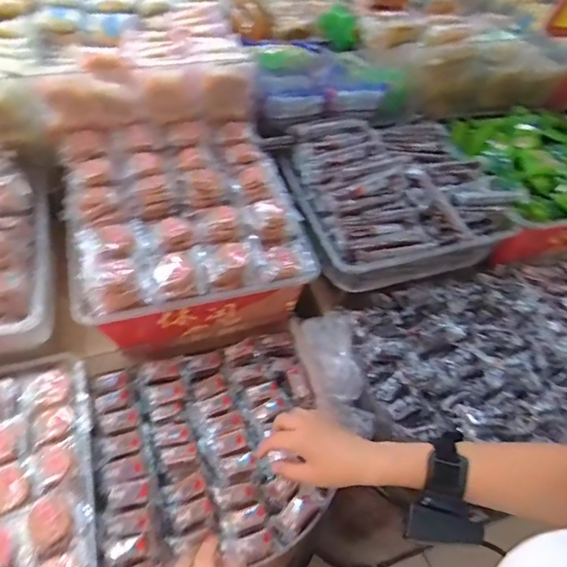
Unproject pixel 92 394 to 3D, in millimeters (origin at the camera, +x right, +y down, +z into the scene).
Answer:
(-249, 145, 603)

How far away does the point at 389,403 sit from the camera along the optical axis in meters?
0.607

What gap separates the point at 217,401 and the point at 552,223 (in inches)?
22.15

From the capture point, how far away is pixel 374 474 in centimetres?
45.6

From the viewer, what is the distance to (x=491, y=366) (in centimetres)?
61.6

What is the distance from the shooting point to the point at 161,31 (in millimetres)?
759

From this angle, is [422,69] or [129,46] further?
[422,69]

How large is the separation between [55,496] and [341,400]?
1.174 feet

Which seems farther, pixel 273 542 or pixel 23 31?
pixel 23 31

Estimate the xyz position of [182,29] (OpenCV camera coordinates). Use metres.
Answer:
(-0.167, -0.421, 0.763)

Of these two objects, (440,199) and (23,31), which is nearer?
(440,199)

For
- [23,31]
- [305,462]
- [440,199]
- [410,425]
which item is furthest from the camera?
[23,31]

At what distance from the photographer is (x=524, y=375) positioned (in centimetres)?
61.8

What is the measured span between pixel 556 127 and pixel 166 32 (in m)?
0.721

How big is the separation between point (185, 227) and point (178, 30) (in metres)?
0.389

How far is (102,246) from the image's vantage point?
0.564 m

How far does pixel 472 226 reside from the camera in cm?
67.4

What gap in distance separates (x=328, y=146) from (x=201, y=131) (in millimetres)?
197

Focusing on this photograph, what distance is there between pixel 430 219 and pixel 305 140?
0.773ft

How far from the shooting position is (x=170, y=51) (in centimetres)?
69.4

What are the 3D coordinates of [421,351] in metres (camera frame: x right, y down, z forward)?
(0.190, 0.093, 0.635)

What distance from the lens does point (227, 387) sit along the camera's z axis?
0.636 meters

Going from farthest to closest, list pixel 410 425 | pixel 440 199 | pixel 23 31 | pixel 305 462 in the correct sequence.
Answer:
pixel 23 31 → pixel 440 199 → pixel 410 425 → pixel 305 462
